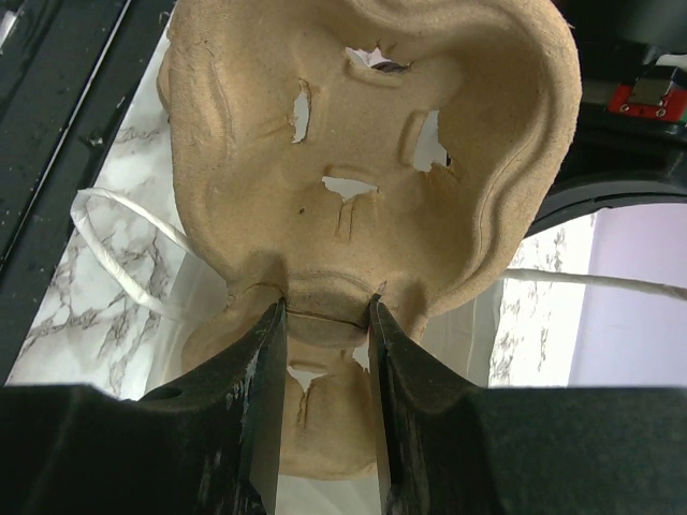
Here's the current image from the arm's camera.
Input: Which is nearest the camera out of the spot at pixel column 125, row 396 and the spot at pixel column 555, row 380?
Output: spot at pixel column 125, row 396
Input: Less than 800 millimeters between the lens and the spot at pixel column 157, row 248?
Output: yes
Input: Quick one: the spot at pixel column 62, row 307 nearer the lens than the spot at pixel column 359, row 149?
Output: no
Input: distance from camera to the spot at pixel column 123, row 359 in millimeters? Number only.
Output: 371
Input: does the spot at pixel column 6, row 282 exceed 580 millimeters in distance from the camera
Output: no
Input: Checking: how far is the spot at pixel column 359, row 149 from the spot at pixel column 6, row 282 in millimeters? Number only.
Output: 337
